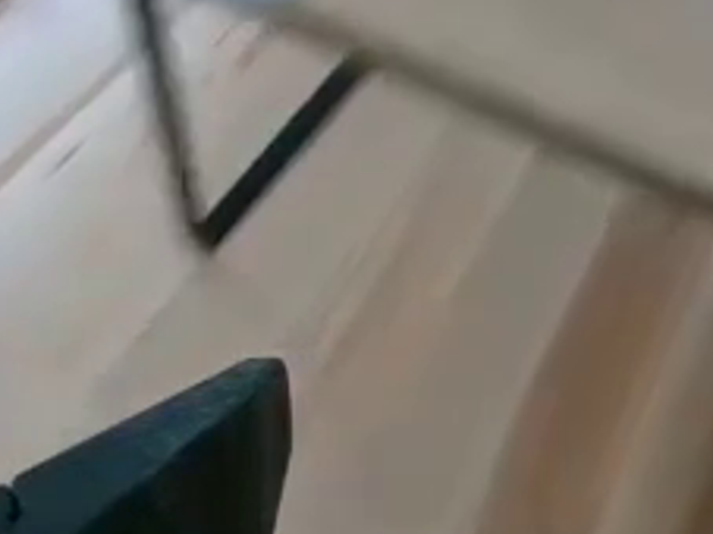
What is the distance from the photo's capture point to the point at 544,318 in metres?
0.394

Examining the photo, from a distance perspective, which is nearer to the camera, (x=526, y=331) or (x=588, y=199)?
(x=526, y=331)

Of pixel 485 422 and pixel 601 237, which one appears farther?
pixel 601 237

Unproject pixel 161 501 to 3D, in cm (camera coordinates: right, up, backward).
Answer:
(-1.4, -1.8, -8.1)

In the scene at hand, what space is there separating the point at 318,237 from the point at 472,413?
0.098 m

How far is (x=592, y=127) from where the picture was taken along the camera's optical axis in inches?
10.10

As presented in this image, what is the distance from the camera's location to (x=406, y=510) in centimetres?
35.1

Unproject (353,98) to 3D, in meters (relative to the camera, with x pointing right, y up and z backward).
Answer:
(0.000, 0.075, -0.461)

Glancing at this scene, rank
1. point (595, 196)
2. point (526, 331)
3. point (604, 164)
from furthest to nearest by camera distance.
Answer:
point (595, 196) > point (526, 331) > point (604, 164)

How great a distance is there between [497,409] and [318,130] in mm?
153

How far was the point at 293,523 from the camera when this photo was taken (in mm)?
350

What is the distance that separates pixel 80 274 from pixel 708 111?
0.821ft

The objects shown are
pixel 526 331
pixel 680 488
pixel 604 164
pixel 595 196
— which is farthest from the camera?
pixel 595 196

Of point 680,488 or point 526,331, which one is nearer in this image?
point 680,488

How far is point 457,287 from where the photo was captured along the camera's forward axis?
404 mm

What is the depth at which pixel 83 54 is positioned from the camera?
0.476m

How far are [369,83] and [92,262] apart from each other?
0.470 feet

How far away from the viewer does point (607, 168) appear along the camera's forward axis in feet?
0.851

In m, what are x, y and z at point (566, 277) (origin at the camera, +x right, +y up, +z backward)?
(0.086, -0.004, -0.406)

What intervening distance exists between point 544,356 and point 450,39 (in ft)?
0.503

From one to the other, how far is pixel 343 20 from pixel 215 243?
157 mm

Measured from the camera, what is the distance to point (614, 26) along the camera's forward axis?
10.95 inches

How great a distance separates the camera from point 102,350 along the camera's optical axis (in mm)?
390
